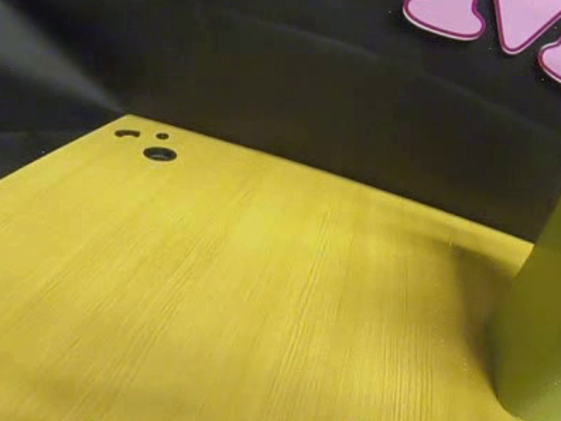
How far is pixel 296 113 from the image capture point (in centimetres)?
70.9

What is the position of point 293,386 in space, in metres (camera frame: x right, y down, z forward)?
(0.014, 0.172, 0.366)

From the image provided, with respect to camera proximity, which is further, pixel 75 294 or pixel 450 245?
pixel 450 245

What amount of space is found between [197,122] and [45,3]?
1.225ft

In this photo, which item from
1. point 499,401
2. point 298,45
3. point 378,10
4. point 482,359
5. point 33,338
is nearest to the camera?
point 33,338

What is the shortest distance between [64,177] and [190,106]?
26.4 cm

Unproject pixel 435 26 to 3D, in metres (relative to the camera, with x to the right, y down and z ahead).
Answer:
(0.224, -0.292, 0.561)

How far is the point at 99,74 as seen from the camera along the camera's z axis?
2.392ft

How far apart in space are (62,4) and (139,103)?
252 millimetres

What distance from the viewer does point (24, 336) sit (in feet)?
1.08

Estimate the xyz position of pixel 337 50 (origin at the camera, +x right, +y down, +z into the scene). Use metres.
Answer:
(0.088, -0.266, 0.623)

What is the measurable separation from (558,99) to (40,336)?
0.74m

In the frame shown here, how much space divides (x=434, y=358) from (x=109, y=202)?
1.474 ft

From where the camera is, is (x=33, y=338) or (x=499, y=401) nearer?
(x=33, y=338)

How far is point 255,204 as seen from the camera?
0.65m

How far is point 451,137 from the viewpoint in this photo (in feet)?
2.18

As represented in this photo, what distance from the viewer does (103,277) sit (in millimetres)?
430

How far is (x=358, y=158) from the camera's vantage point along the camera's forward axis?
732mm

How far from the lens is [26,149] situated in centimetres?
76.3

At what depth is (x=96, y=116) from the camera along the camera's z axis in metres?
0.79

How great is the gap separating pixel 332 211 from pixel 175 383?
1.373 ft

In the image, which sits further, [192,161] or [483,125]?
[192,161]

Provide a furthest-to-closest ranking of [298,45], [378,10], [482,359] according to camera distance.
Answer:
[298,45], [378,10], [482,359]
